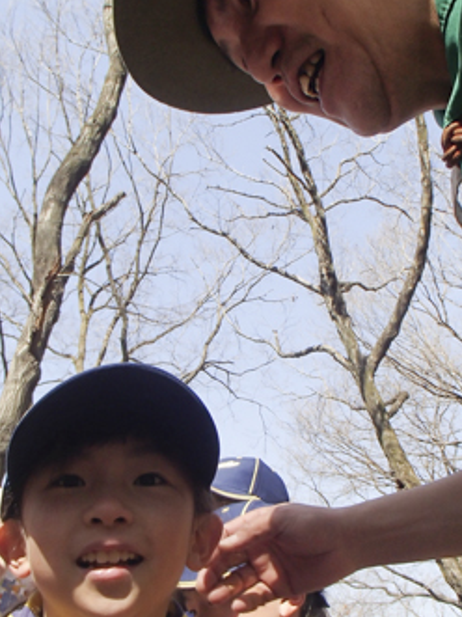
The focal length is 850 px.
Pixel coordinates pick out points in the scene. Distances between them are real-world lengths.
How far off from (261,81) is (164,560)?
114 centimetres

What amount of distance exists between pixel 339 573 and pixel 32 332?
4.41 metres

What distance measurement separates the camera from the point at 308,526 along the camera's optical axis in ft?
6.26

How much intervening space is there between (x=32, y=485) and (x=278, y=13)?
3.75 feet

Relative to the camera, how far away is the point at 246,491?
9.40 ft

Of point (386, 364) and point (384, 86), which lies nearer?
point (384, 86)

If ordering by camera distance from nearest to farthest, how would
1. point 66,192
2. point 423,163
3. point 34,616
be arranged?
point 34,616 → point 66,192 → point 423,163

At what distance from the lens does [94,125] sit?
678 centimetres

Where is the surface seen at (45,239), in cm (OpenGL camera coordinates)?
(-135, 49, -632)

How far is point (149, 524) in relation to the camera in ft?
5.32

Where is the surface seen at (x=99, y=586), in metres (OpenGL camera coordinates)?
(-0.24, -0.50, -1.51)

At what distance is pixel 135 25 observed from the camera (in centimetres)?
218

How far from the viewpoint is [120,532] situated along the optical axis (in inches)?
62.2

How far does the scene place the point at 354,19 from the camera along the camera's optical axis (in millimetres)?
1766

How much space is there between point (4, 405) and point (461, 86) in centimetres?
474

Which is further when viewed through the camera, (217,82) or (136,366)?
(217,82)

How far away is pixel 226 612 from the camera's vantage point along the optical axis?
8.43 feet

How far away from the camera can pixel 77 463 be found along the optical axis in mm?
1736

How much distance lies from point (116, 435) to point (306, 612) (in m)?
1.54

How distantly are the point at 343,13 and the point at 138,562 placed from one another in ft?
3.82

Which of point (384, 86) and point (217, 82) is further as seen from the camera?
point (217, 82)

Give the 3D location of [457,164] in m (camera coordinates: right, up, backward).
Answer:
(0.44, 0.27, -1.66)

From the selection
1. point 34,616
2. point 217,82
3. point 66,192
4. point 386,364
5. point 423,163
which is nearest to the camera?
point 34,616
